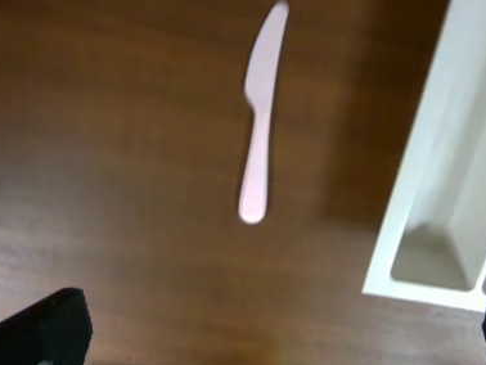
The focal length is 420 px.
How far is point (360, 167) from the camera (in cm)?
34.7
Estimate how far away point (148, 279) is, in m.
0.362
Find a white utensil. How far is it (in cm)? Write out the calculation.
Position in the image: (261, 70)
Edges: (246, 221), (271, 10)
Apparent span = sqrt((271 - 246)**2 + (221 - 10)**2) = 212 px
Real span ~ 16.9 cm
Distance = focal length * real span / apparent span = 420 * 16.9 / 212 = 33.5 cm
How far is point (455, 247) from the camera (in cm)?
35.2
